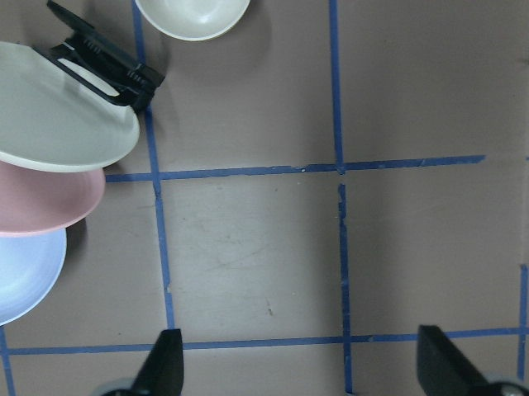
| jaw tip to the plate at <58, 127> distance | 360 millimeters |
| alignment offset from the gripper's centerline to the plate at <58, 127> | 233 millimeters left, then 105 millimeters up |
